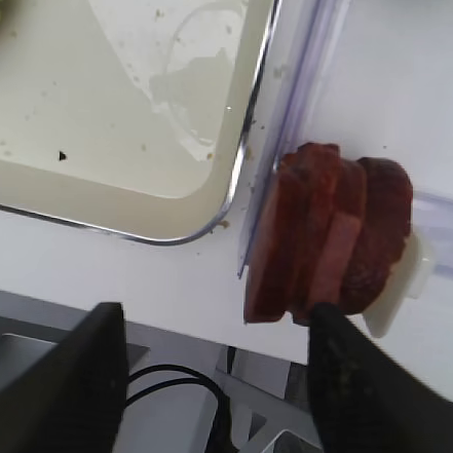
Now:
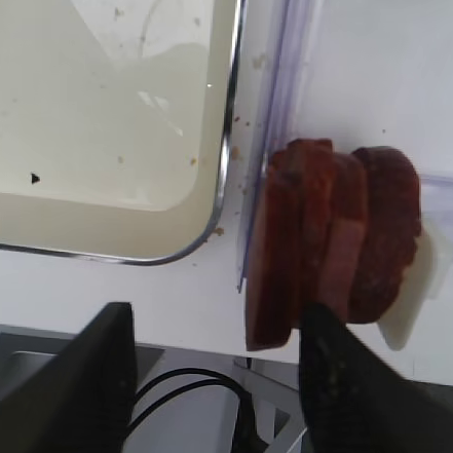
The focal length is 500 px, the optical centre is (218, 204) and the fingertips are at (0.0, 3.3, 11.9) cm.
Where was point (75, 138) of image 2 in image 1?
[104, 123]
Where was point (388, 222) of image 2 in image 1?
[382, 221]
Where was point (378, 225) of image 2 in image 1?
[372, 223]
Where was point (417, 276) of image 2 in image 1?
[402, 273]
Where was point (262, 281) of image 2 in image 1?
[267, 257]
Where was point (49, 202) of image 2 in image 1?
[72, 180]
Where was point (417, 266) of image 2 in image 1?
[403, 263]
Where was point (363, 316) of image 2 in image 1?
[352, 306]
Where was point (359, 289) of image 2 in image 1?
[350, 279]
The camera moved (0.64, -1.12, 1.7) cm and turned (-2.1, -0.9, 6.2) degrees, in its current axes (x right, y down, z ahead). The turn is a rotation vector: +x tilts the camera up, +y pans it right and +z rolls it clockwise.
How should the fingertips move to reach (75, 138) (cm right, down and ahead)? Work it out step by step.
Same point in image 1: (104, 123)
Lens distortion: small
With the camera's turn undone = (104, 123) rotated by (2.1, 0.9, -6.2) degrees = (102, 117)
Disparity in x = 102 - 75 = 27 px
Pixels from centre = 102 - 218 = -116 px
Depth = (focal length * move right - pixels from centre * move ahead) / disparity = (500 * 0.64 - (-116) * 1.7) / 27 = (320 - (-197.2)) / 27 = 517.2 / 27 = 19.2 cm
Right of the camera = (x - centre x) * depth / focal length = (75 - 218) * 19.2 / 500 = -5.5 cm
Down from the camera = (y - centre y) * depth / focal length = (138 - 204) * 19.2 / 500 = -2.5 cm
Offset = (right, down, depth) - fingertips = (-5.5, -2.5, 19.2) - (0.0, 3.3, 11.9) = (-5.5, -5.8, 7.3) cm
Between the fingers? no
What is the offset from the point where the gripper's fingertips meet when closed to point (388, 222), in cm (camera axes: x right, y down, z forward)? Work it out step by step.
Same point in image 1: (382, 221)
Lens distortion: small
With the camera's turn undone = (382, 221) rotated by (2.1, 0.9, -6.2) degrees = (391, 184)
Disparity in y = 184 - 222 = -38 px
Pixels from centre = 184 - 204 = -20 px
Depth = (focal length * move down - pixels from centre * move ahead) / disparity = (500 * (-1.12) - (-20) * 1.7) / (-38) = (-560 - (-34)) / (-38) = -526 / (-38) = 13.8 cm
Right of the camera = (x - centre x) * depth / focal length = (388 - 218) * 13.8 / 500 = 4.7 cm
Down from the camera = (y - centre y) * depth / focal length = (222 - 204) * 13.8 / 500 = 0.5 cm
Offset = (right, down, depth) - fingertips = (4.7, 0.5, 13.8) - (0.0, 3.3, 11.9) = (4.7, -2.8, 1.9) cm
Between the fingers? no
